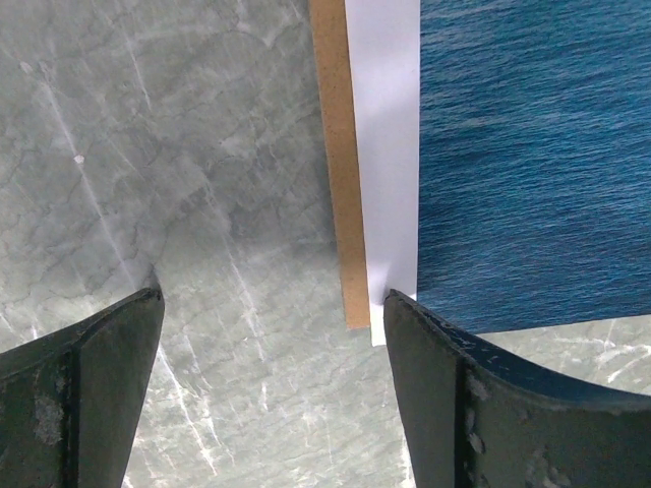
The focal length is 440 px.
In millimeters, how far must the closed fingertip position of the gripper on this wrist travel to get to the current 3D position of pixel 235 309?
15

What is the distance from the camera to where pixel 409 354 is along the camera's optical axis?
11.9 cm

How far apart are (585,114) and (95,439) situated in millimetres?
148

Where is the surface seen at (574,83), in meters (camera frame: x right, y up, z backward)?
(0.063, 0.041, -0.117)

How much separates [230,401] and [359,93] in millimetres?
138

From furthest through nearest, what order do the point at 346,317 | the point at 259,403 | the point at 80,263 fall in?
1. the point at 259,403
2. the point at 346,317
3. the point at 80,263

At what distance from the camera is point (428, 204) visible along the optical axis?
13.5 cm

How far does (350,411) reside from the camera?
196 mm

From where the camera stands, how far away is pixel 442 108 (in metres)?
0.117

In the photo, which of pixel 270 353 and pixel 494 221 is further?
pixel 270 353

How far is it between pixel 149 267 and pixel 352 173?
0.073m

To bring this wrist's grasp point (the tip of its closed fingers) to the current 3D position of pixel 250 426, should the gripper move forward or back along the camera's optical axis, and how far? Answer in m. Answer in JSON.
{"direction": "forward", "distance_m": 0.050}

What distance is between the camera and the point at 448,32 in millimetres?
107

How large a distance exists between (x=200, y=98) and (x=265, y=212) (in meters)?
0.038

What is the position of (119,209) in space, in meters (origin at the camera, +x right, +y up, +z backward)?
(-0.062, 0.010, -0.126)

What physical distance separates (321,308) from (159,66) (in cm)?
9.4

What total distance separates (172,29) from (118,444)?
0.104m

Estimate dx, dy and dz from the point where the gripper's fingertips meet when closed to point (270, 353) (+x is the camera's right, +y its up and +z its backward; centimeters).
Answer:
(-0.3, -2.4, -2.1)

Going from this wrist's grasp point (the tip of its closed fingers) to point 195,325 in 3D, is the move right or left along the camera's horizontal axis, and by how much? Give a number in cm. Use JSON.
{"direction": "left", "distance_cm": 2.9}

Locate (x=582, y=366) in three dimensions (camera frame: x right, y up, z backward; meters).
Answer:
(0.106, -0.051, -0.190)

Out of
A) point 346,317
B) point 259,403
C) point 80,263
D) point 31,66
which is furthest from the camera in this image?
point 259,403

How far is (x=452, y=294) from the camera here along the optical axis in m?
0.158

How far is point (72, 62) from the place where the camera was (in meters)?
0.101

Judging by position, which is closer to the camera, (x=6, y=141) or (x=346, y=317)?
(x=6, y=141)

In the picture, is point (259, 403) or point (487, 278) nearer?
point (487, 278)

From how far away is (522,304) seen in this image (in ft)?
0.540

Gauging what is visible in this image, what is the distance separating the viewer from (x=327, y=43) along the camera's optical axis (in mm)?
105
